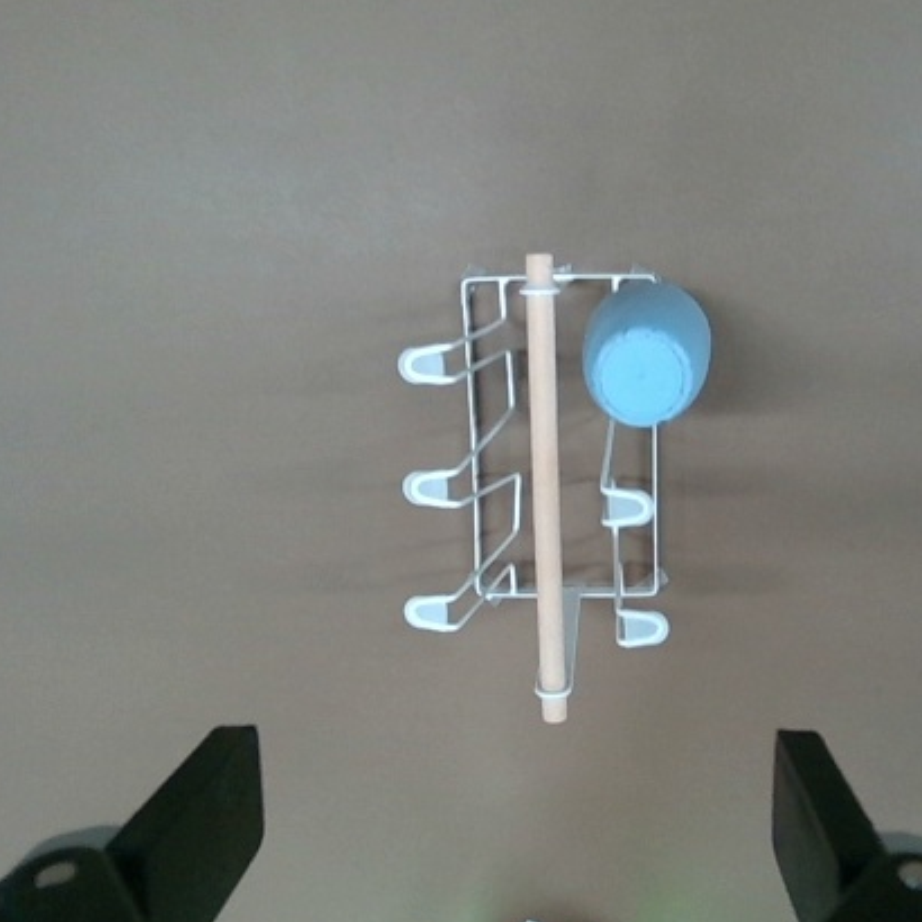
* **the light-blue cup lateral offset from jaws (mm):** right by 48
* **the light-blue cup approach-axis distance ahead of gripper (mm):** 287
